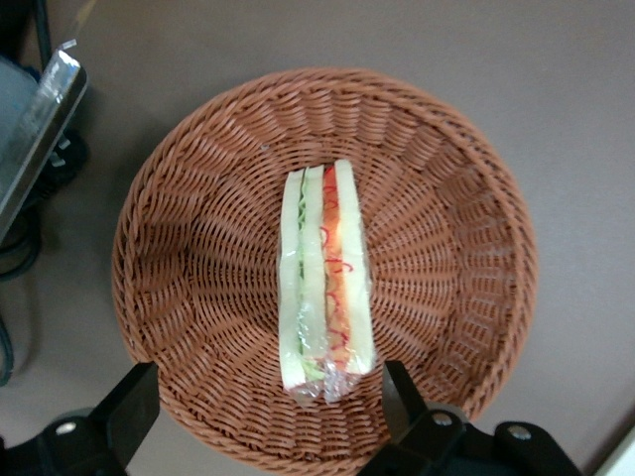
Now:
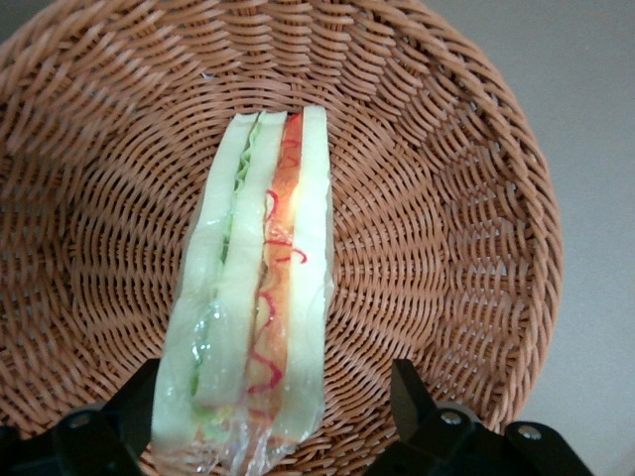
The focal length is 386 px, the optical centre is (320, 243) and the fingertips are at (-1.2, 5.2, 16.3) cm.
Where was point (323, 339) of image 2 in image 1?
[370, 319]
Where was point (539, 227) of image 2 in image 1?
[512, 220]
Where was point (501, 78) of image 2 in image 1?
[469, 122]
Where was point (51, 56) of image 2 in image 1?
[173, 162]
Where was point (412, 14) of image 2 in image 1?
[399, 92]
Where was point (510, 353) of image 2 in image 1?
[507, 311]
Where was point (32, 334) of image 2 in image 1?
[177, 338]
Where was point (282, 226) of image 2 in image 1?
[334, 249]
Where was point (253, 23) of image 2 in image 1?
[292, 112]
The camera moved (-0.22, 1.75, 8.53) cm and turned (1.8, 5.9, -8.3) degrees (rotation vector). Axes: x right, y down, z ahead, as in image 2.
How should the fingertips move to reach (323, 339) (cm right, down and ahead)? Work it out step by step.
In image 1: (370, 319)
Lens distortion: small
Without the rotation = (370, 319) rotated by (-1.8, -5.9, 8.3) degrees = (318, 335)
Disparity in x = 318 - 323 = -5 px, too small to triangulate
Depth by eye: about 12.8 cm
Right of the camera = (x - centre x) * depth / focal length = (323 - 320) * 12.8 / 386 = 0.1 cm
Down from the camera = (y - centre y) * depth / focal length = (339 - 243) * 12.8 / 386 = 3.2 cm
Offset = (right, down, depth) - fingertips = (0.1, 3.2, 12.8) - (-1.2, 5.2, 16.3) = (1.3, -2.0, -3.5) cm
If I closed now, would that point be between the fingertips? no
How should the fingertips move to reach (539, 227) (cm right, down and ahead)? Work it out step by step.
In image 1: (512, 220)
Lens distortion: small
Without the rotation = (512, 220) rotated by (-1.8, -5.9, 8.3) degrees = (465, 257)
Disparity in x = 465 - 539 = -74 px
Pixels from centre = 465 - 320 = 145 px
Depth = (focal length * move right - pixels from centre * move ahead) / disparity = (386 * (-0.22) - 145 * 8.53) / (-74) = (-84.92 - 1236.85) / (-74) = -1321.77 / (-74) = 17.9 cm
Right of the camera = (x - centre x) * depth / focal length = (539 - 320) * 17.9 / 386 = 10.2 cm
Down from the camera = (y - centre y) * depth / focal length = (227 - 243) * 17.9 / 386 = -0.7 cm
Offset = (right, down, depth) - fingertips = (10.2, -0.7, 17.9) - (-1.2, 5.2, 16.3) = (11.4, -5.9, 1.6) cm
If I closed now, would that point be between the fingertips? no
